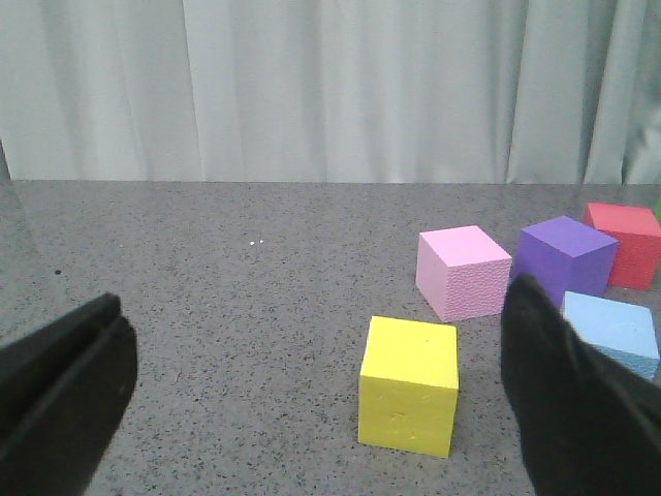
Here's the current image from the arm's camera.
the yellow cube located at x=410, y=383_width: 2.3in.
